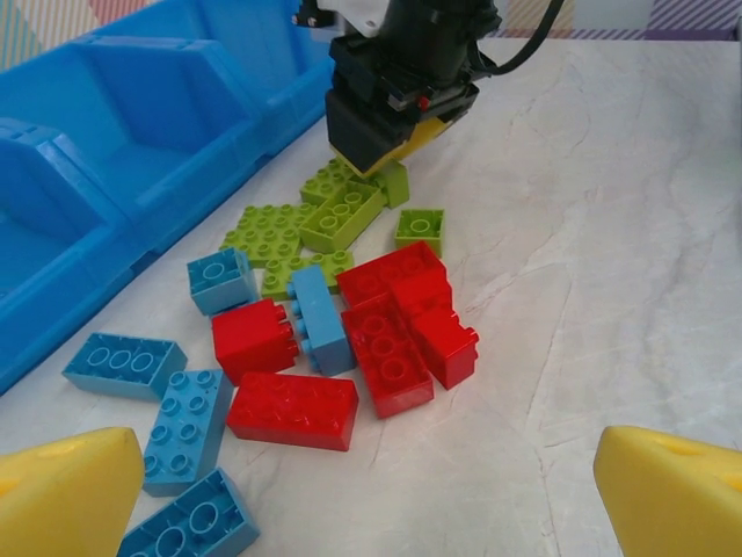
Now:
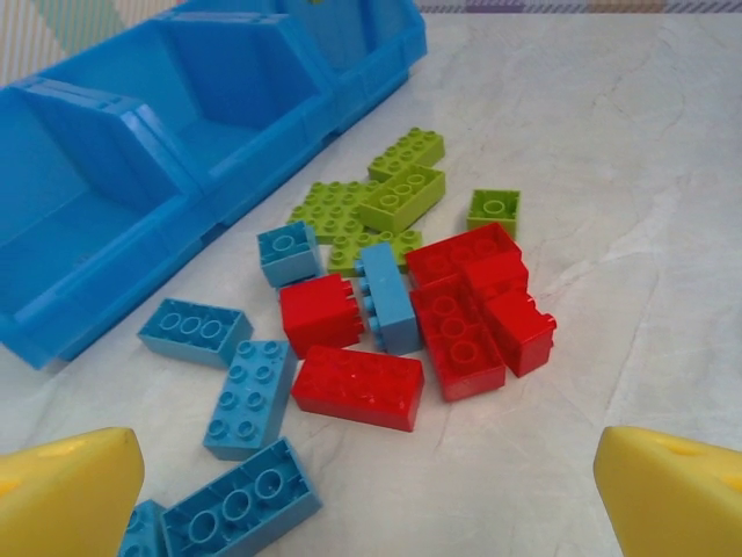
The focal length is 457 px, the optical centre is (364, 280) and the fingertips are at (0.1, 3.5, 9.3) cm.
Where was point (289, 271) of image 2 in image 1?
[220, 298]
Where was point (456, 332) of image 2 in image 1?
[385, 350]
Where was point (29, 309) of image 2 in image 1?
out of view
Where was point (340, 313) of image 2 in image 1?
[272, 338]
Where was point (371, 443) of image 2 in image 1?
[308, 466]
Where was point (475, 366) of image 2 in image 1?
[405, 382]
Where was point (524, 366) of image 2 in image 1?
[451, 378]
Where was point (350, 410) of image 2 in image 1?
[286, 434]
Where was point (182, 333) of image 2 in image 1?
[111, 368]
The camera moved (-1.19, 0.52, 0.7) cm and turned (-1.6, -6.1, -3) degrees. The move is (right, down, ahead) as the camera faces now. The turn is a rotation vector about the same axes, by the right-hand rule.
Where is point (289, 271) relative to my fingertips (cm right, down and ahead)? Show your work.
Same point in image 1: (220, 298)
Lens distortion: small
Without the rotation = (220, 298) rotated by (1.6, 6.1, 3) degrees = (272, 279)
Shift in x = 272 - 289 = -17 px
Pixels from centre = 272 - 364 = -92 px
Depth = (focal length * move right - pixels from centre * move ahead) / shift = (457 * (-1.19) - (-92) * 0.7) / (-17) = (-543.83 - (-64.4)) / (-17) = -479.43 / (-17) = 28.2 cm
Right of the camera = (x - centre x) * depth / focal length = (289 - 364) * 28.2 / 457 = -4.6 cm
Down from the camera = (y - centre y) * depth / focal length = (271 - 280) * 28.2 / 457 = -0.6 cm
Offset = (right, down, depth) - fingertips = (-4.6, -0.6, 28.2) - (0.1, 3.5, 9.3) = (-4.7, -4.1, 18.9) cm
Between the fingers? no
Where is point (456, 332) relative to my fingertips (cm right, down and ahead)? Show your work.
Same point in image 1: (385, 350)
Lens distortion: small
Without the rotation = (385, 350) rotated by (1.6, 6.1, 3) degrees = (431, 340)
Shift in x = 431 - 456 = -25 px
Pixels from centre = 431 - 364 = 67 px
Depth = (focal length * move right - pixels from centre * move ahead) / shift = (457 * (-1.19) - 67 * 0.7) / (-25) = (-543.83 - 46.9) / (-25) = -590.73 / (-25) = 23.6 cm
Right of the camera = (x - centre x) * depth / focal length = (456 - 364) * 23.6 / 457 = 4.8 cm
Down from the camera = (y - centre y) * depth / focal length = (332 - 280) * 23.6 / 457 = 2.7 cm
Offset = (right, down, depth) - fingertips = (4.8, 2.7, 23.6) - (0.1, 3.5, 9.3) = (4.7, -0.8, 14.3) cm
Between the fingers? no
